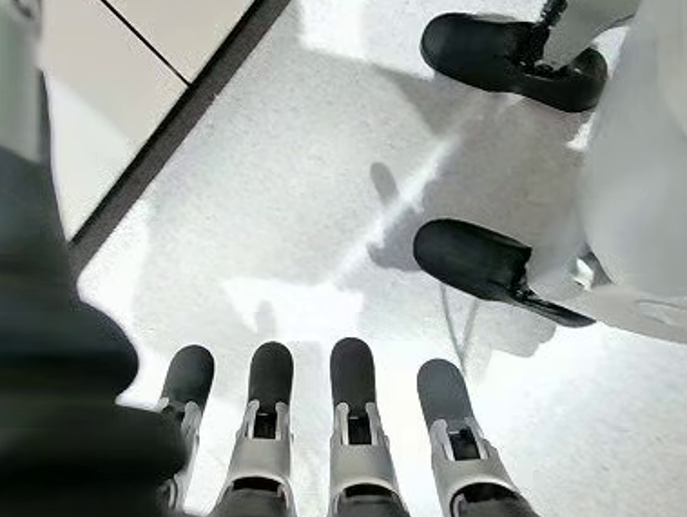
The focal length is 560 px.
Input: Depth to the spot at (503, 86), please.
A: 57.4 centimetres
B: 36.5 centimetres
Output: A
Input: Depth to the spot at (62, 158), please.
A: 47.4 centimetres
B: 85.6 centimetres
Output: A
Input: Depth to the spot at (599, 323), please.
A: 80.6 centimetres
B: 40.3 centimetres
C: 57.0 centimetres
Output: C
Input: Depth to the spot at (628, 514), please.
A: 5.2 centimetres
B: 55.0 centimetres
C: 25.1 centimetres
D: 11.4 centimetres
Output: B
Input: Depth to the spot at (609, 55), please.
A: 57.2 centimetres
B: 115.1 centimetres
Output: A
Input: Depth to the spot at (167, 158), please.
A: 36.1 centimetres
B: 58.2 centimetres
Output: B
